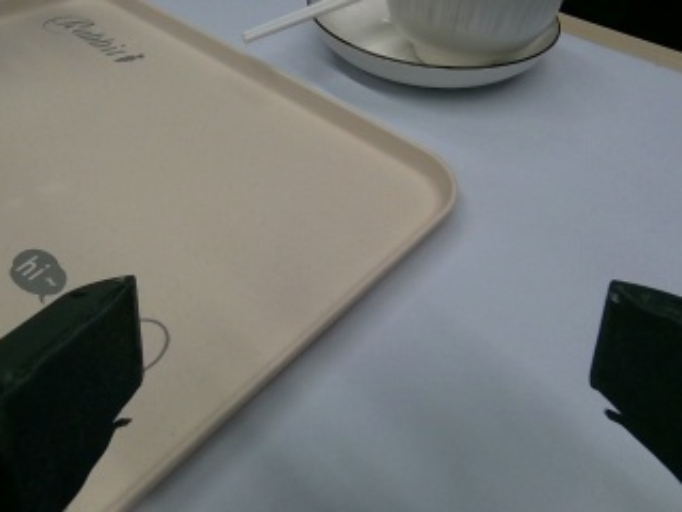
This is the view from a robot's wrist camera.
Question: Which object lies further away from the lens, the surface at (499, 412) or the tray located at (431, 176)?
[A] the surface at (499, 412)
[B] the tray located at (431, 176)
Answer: [B] the tray located at (431, 176)

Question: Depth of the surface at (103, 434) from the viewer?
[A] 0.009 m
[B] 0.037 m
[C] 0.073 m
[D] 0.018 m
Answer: [C] 0.073 m

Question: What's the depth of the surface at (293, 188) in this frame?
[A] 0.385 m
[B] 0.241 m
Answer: [B] 0.241 m

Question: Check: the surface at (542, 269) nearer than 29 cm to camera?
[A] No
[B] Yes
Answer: [B] Yes

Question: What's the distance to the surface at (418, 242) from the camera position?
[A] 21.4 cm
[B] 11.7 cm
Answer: [A] 21.4 cm

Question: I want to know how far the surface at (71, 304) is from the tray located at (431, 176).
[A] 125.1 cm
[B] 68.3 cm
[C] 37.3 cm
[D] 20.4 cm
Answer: [D] 20.4 cm

